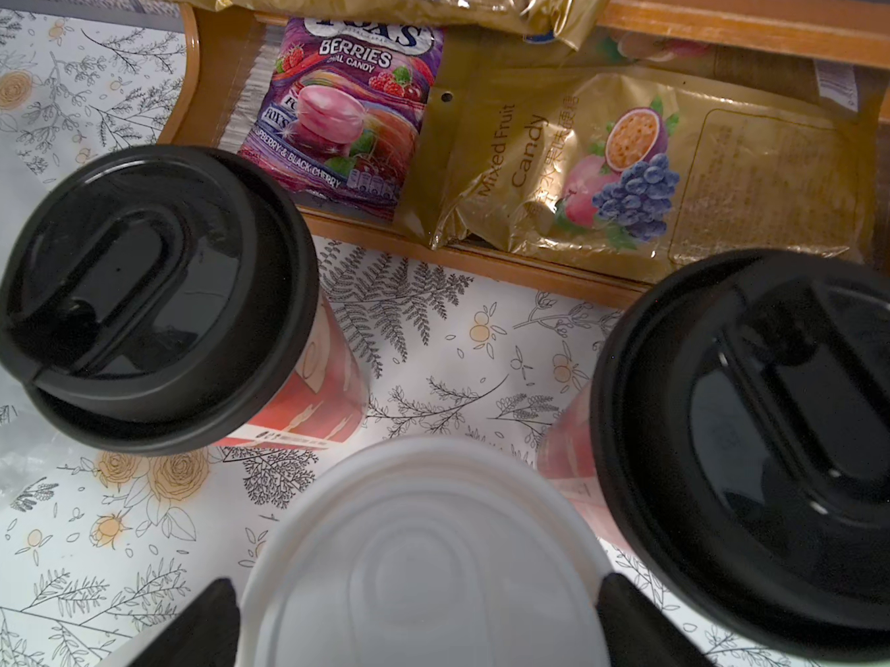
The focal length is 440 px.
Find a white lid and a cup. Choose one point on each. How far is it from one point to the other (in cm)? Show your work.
White lid: at (421, 627), depth ≈ 8.1 cm
Cup: at (171, 341), depth ≈ 11.2 cm
Offset in the image plane ≈ 8.0 cm
Depth offset = 11.2 - 8.1 = 3.1 cm
Total distance = sqrt(offset in the image plane^2 + depth offset^2) = sqrt(8.0^2 + 3.1^2) = 8.6 cm
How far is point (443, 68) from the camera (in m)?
0.311
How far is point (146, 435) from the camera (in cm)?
11.8
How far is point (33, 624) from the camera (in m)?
0.266
